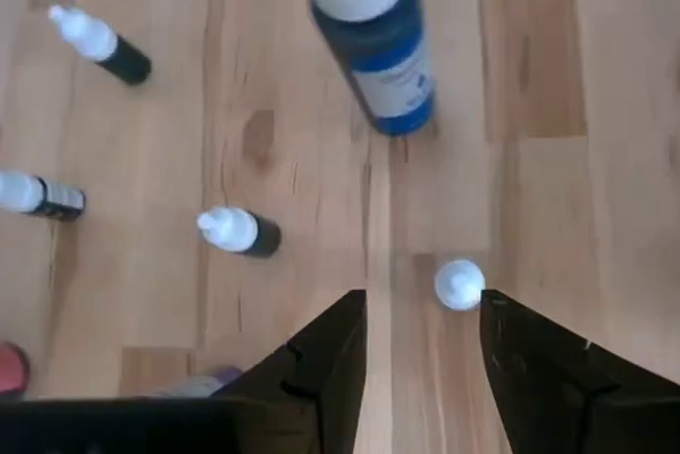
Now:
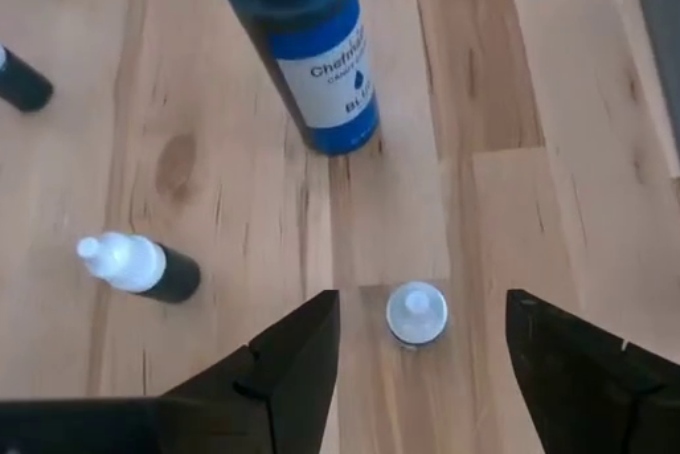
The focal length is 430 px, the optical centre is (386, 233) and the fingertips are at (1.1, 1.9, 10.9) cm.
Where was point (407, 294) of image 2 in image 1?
[449, 268]
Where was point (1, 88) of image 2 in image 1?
[114, 67]
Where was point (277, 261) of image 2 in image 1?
[343, 229]
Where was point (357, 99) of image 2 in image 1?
[418, 95]
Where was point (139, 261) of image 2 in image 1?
[239, 231]
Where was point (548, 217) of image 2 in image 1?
[582, 202]
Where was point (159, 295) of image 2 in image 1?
[249, 253]
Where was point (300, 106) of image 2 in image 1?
[369, 102]
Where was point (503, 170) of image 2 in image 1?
[545, 155]
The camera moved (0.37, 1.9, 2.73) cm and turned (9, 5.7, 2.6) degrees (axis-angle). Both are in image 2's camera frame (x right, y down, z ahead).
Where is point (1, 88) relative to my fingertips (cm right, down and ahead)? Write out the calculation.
Match in image 1: (114, 67)
Lens distortion: small
Corrected for the turn = (114, 67) rotated by (-9, -5.7, -2.6) degrees = (58, 145)
Disparity in x = 58 − 1 = 57 px
Pixels from centre = 58 − 386 = -328 px
Depth = (focal length × move right − pixels from centre × move ahead) ÷ disparity = (430 × 0.37 − (-328) × 2.73) ÷ 57 = (159.1 − (-895.44)) ÷ 57 = 1054.54 ÷ 57 = 18.5 cm
Right of the camera ≈ -16.8 cm
Down from the camera ≈ -6.3 cm
Offset = (right, down, depth) − fingertips = (-16.8, -6.3, 18.5) − (1.1, 1.9, 10.9) = (-17.9, -8.2, 7.6) cm
Between the fingers? no
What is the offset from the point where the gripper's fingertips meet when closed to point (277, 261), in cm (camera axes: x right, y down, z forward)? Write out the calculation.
Match in image 1: (343, 229)
Lens distortion: small
Corrected for the turn = (343, 229) rotated by (-9, -5.7, -2.6) degrees = (300, 301)
Disparity in y = 301 − 261 = 40 px
Pixels from centre = 301 − 233 = 68 px
Depth = (focal length × move down − pixels from centre × move ahead) ÷ disparity = (430 × 1.9 − 68 × 2.73) ÷ 40 = (817 − 185.64) ÷ 40 = 631.36 ÷ 40 = 15.8 cm
Right of the camera = (x − centre x) × depth ÷ focal length = (277 − 386) × 15.8 ÷ 430 = -4.0 cm
Down from the camera = (y − centre y) × depth ÷ focal length = (261 − 233) × 15.8 ÷ 430 = 1.0 cm
Offset = (right, down, depth) − fingertips = (-4.0, 1.0, 15.8) − (1.1, 1.9, 10.9) = (-5.1, -0.9, 4.9) cm
Between the fingers? no
